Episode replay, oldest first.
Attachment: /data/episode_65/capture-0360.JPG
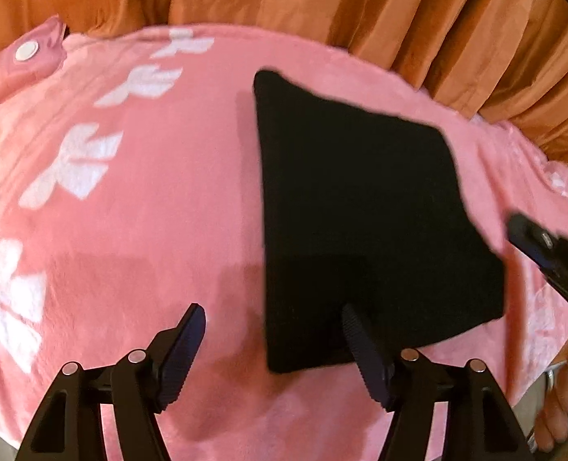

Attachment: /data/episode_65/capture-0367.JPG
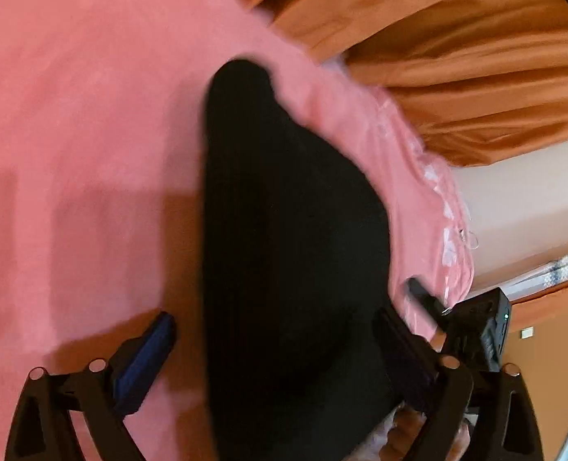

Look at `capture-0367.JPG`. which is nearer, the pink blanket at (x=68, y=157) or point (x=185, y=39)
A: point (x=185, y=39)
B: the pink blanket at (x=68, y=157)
B: the pink blanket at (x=68, y=157)
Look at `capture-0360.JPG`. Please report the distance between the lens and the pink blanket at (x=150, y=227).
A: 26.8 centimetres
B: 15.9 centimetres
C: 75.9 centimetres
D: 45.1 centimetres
B: 15.9 centimetres
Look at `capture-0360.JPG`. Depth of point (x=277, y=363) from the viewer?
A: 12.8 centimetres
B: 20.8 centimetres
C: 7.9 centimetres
A: 12.8 centimetres
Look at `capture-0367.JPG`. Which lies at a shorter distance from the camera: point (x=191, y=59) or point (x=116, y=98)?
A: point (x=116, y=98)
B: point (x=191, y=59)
A: point (x=116, y=98)
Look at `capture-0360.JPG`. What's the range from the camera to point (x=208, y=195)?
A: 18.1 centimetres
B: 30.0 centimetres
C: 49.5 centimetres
A: 18.1 centimetres
